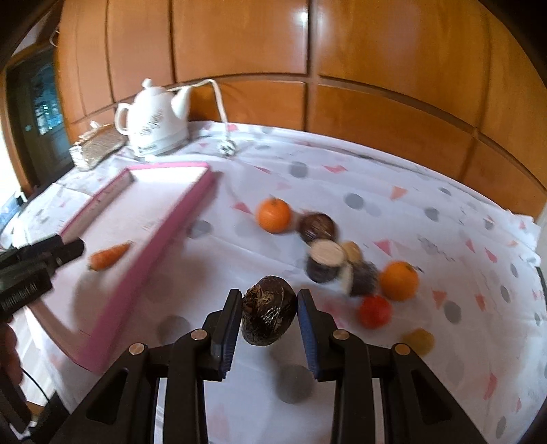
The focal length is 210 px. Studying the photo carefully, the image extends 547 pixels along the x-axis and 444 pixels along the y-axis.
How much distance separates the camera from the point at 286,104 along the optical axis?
1.294 feet

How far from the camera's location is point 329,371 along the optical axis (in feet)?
0.206

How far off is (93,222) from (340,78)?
1.685 feet

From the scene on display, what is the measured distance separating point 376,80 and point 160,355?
0.484 metres

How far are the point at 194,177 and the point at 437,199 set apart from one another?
38.9 cm

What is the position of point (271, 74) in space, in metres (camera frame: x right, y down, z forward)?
(0.008, -0.357, 0.358)

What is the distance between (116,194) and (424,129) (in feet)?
1.985

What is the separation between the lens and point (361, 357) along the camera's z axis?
2.42 inches

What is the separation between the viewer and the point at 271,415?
0.106 meters

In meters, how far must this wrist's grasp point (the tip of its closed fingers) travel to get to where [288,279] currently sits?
0.064

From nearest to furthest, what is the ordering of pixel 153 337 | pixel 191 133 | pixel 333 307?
pixel 153 337
pixel 333 307
pixel 191 133

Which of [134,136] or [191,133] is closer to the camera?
[134,136]

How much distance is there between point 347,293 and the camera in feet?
0.550

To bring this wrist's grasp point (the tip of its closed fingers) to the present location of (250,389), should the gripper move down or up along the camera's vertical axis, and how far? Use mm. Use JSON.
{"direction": "down", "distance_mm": 70}

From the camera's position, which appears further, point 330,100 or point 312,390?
point 330,100

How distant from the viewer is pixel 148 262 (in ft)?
0.584

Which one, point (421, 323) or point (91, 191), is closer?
point (421, 323)

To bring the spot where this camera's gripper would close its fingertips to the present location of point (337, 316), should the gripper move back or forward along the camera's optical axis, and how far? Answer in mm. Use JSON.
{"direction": "forward", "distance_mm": 35}

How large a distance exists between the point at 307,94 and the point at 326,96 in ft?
0.143

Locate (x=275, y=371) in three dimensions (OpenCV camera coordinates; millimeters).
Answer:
(5, 97, 131)

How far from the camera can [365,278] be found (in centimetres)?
16.0

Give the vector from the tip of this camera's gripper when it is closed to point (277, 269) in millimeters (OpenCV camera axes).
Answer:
(7, -7, 69)

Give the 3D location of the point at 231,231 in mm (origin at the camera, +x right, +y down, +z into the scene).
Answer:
(-41, -7, 231)

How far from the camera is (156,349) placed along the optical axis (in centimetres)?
7.0

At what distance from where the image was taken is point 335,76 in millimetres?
312

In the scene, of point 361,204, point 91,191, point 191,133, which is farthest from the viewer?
point 191,133

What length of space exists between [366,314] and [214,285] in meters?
0.133
